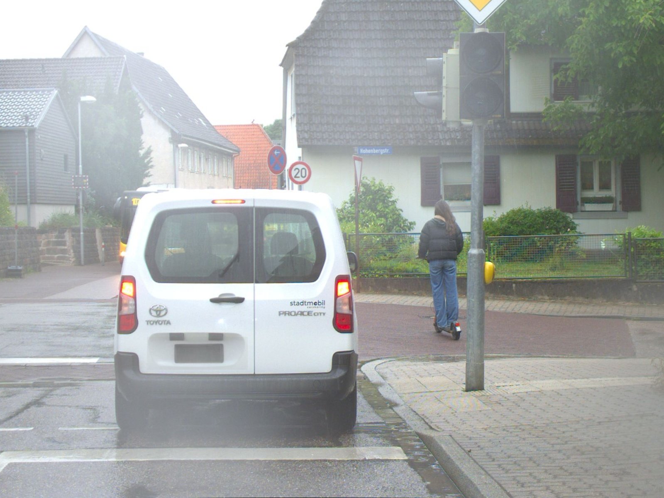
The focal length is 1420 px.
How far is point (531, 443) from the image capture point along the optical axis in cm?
933

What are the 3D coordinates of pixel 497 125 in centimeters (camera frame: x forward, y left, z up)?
(3681, -429, 317)

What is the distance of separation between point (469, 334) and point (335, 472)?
936 centimetres

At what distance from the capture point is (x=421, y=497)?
317 inches

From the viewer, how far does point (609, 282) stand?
2612 cm

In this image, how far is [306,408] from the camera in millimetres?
9927

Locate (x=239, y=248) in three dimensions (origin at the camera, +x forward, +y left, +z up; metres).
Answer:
(10.01, 0.65, 0.01)

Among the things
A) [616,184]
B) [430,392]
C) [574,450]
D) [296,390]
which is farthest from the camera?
[616,184]

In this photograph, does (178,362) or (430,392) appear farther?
(430,392)

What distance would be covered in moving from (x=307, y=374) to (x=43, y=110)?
151ft

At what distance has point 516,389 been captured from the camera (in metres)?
12.9

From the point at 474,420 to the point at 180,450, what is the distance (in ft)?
8.07

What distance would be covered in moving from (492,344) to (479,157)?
1800 centimetres

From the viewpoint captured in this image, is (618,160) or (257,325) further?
(618,160)

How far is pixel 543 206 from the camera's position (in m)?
36.8

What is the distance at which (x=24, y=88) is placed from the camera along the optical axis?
67.0 metres

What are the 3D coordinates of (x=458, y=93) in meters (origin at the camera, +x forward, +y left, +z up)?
(12.61, -1.12, 1.37)

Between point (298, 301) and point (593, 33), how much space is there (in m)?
20.9

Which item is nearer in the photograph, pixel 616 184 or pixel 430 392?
pixel 430 392

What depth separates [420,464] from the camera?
9.62 m

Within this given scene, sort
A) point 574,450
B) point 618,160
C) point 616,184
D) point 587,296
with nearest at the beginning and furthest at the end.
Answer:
1. point 574,450
2. point 587,296
3. point 618,160
4. point 616,184

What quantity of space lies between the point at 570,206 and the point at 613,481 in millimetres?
29421

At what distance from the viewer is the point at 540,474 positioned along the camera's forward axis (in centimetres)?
814
